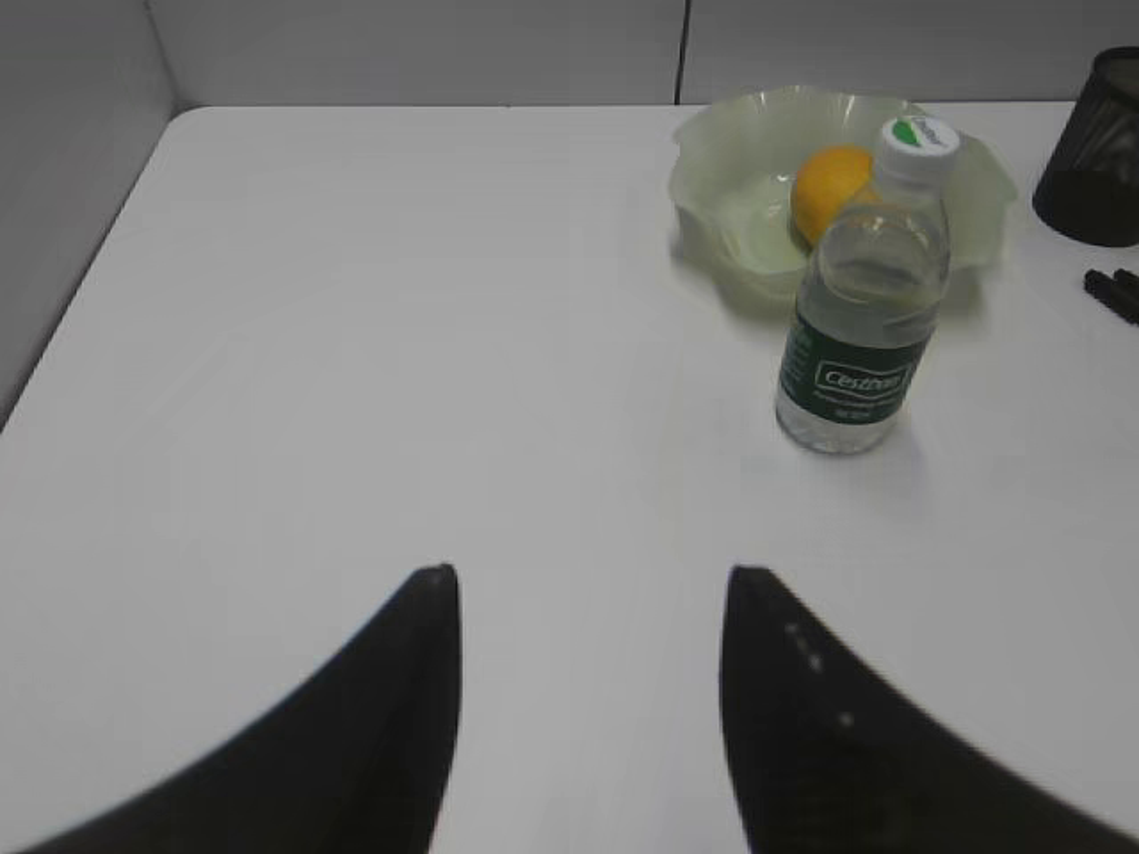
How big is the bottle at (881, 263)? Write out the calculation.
Physical span ≈ 17.1 cm
Endpoints: (819, 451), (930, 118)
Apparent span = √((930 - 819)² + (451 - 118)²) = 351 px
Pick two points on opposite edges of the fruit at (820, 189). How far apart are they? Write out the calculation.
Physical span ≈ 6.0 cm
Endpoints: (794, 221), (857, 146)
Apparent span = √((857 - 794)² + (221 - 146)²) = 98 px
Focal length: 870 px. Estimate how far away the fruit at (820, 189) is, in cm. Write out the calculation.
Distance = focal length · physical span / apparent span = 870 · 6.0 / 98 = 53.3 cm
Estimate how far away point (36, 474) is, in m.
0.440
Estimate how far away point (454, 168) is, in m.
0.639
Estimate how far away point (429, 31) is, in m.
0.661
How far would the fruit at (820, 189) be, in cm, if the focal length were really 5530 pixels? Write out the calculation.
Distance = focal length · physical span / apparent span = 5530 · 6.0 / 98 = 338.6 cm
